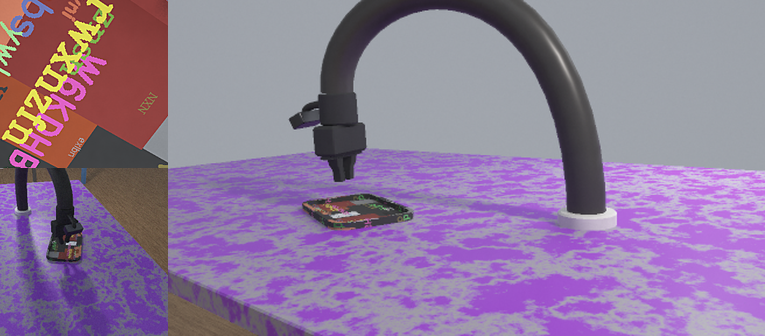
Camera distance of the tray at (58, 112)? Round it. The estimated depth of the tray at (58, 112) from the camera is 17 centimetres.
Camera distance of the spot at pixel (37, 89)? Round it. The estimated depth of the spot at pixel (37, 89) from the camera is 17 centimetres.
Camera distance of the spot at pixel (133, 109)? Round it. The estimated depth of the spot at pixel (133, 109) from the camera is 17 centimetres.
